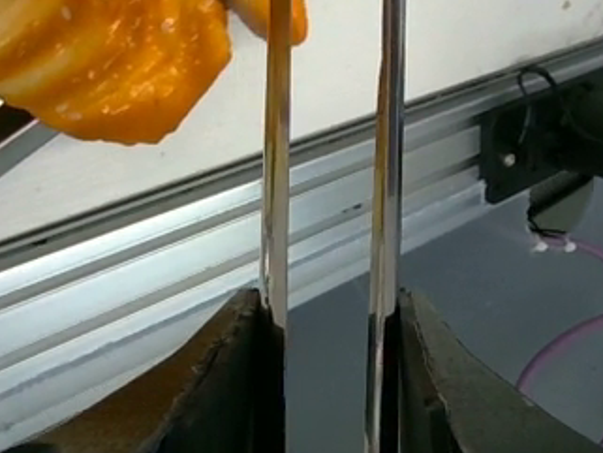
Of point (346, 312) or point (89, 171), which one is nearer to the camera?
point (89, 171)

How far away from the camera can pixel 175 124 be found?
289 mm

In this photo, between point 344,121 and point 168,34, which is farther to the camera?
point 344,121

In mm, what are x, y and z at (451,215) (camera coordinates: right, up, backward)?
(105, 8, -504)

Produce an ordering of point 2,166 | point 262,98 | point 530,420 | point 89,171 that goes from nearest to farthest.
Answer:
point 530,420 < point 2,166 < point 89,171 < point 262,98

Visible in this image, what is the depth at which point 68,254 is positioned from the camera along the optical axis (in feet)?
1.147

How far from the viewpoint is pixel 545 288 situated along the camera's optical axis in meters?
0.619

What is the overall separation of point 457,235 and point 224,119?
8.52 inches

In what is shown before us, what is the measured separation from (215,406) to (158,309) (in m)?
0.307

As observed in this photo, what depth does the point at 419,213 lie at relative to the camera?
48.3 cm

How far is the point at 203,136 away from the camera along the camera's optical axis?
0.371 metres

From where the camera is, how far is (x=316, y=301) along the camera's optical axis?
0.457 m

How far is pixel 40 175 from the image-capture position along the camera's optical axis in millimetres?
330

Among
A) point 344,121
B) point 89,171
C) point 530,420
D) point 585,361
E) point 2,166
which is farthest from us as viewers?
point 585,361

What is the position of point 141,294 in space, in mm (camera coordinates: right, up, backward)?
(-79, -33, -381)

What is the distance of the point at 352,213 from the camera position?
448 millimetres

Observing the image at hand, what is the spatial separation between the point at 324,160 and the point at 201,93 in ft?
0.463

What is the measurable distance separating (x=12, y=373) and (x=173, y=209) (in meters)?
0.104

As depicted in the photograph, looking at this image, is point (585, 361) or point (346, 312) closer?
point (346, 312)

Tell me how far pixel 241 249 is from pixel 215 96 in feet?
0.287

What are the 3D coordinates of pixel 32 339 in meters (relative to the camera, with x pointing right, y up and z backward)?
(-0.123, -0.051, -0.355)

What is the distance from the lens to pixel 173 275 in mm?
388

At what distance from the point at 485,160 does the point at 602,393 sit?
0.399m
